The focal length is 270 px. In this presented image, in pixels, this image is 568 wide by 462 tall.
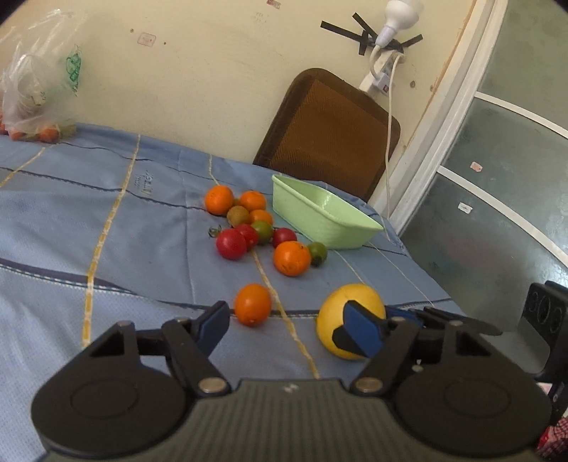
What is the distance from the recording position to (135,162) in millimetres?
357

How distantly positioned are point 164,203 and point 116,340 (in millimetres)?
248

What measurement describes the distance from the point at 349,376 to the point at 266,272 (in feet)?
0.431

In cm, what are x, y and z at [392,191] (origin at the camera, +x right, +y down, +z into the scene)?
(31.9, -16.7, 77.5)

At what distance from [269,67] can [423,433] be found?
59.7cm

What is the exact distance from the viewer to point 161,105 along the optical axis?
42.6 centimetres

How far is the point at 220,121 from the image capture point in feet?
1.639

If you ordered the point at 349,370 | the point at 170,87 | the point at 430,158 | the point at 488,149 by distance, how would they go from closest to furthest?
the point at 349,370, the point at 170,87, the point at 488,149, the point at 430,158

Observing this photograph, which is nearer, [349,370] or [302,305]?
[349,370]

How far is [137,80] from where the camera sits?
37.2 centimetres

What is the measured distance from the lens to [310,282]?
29.2cm

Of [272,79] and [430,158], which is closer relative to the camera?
[272,79]

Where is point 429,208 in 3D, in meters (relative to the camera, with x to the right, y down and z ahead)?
(0.399, -0.106, 0.684)

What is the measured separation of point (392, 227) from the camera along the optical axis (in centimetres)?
75.7

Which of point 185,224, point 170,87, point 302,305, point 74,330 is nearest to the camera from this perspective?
point 74,330

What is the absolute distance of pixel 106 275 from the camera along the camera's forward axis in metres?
0.158

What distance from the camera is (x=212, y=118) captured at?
0.490 m

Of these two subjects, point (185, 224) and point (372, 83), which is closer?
point (185, 224)

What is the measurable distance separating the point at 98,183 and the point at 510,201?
0.803 m

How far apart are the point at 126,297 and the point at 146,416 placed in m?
0.133

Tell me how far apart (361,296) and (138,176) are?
32.6 cm

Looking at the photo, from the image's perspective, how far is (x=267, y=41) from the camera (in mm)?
426

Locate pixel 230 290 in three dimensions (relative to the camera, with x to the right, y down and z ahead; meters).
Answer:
(-0.051, 0.039, 0.219)
